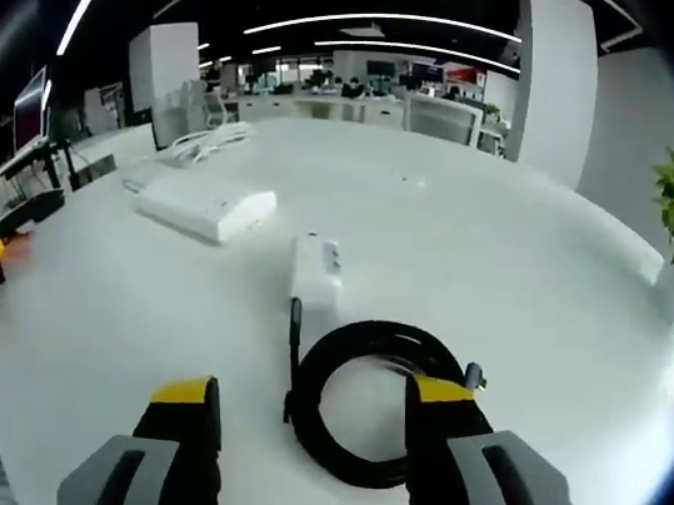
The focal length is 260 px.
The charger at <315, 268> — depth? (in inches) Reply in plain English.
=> Its depth is about 6.4 inches.
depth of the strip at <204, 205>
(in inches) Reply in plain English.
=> Estimated at 9.8 inches.
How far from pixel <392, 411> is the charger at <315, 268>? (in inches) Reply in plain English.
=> My estimate is 3.9 inches.
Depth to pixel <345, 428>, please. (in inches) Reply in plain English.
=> 4.6 inches.
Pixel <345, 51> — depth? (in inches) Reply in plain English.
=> 161.4 inches, roughly.
